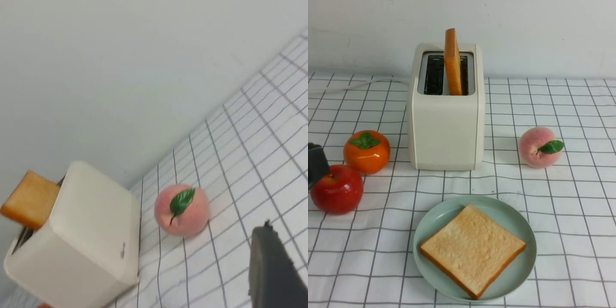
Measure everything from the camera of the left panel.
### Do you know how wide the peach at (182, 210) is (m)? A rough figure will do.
0.07

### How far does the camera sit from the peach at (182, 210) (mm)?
490

